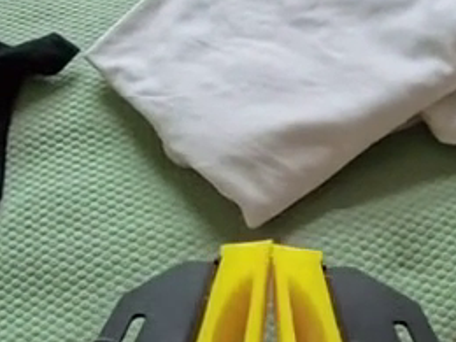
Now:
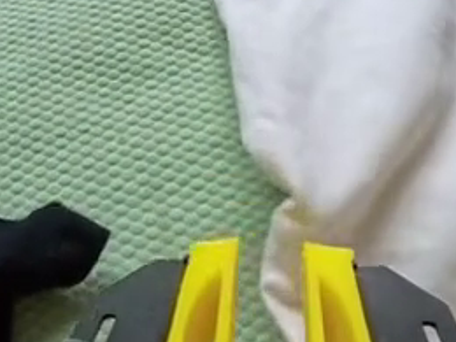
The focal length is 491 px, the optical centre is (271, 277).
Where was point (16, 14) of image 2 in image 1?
out of view
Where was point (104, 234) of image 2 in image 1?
[76, 49]
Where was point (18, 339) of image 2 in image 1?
[19, 104]
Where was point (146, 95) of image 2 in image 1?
out of view
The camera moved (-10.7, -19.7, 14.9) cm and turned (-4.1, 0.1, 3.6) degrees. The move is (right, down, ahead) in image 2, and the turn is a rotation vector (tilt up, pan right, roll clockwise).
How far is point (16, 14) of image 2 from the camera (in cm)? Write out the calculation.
Match in image 1: out of view, so can't triangulate
Depth by eye ~ 27.6 cm
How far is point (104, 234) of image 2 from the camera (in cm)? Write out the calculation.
Match in image 1: (76, 49)
Lens distortion: too large to triangulate
Depth by eye ~ 22.7 cm
